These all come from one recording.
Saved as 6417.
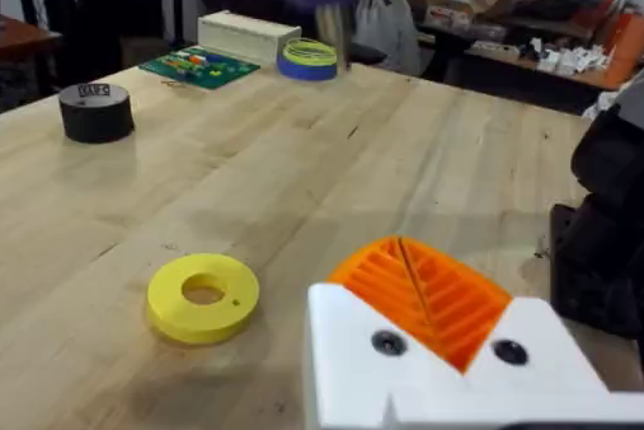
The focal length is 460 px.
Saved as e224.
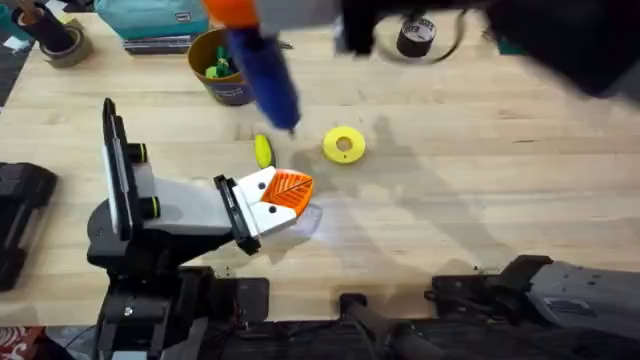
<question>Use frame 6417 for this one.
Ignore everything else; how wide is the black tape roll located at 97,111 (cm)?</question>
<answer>8.2</answer>
